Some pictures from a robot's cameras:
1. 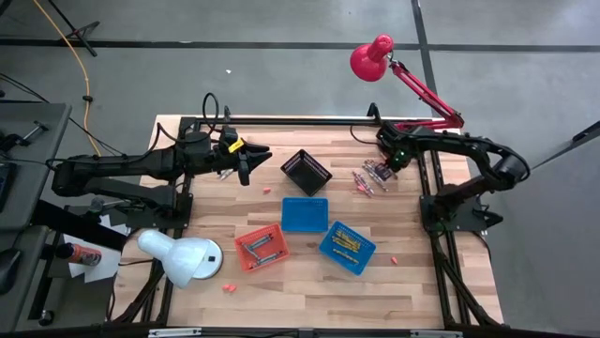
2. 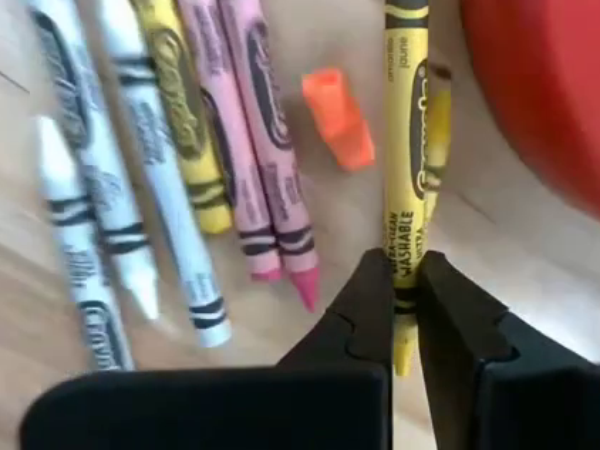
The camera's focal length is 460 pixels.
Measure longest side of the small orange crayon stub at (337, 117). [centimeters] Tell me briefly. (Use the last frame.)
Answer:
It comes to about 2.6 cm.
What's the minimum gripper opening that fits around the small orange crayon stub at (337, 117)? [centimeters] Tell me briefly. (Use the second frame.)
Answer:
Roughly 1.1 cm.
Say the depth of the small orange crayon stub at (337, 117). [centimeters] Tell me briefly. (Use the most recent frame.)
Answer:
About 10.7 cm.
